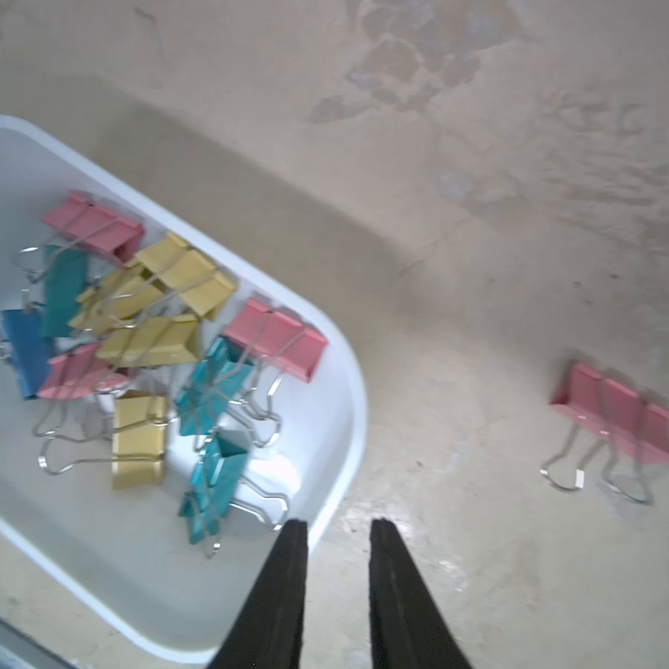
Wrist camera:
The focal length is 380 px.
**Question:** A graduated filter darkens the photo progressively toward its bottom edge. Which of the pink clip at (108, 235) or the yellow clip at (164, 340) gets darkened more?
A: the pink clip B: the yellow clip
**Answer:** B

**Question:** From the camera's view, which way would the yellow clip at (164, 340) have to be slid to move it away from the gripper, right or left?
A: left B: right
**Answer:** A

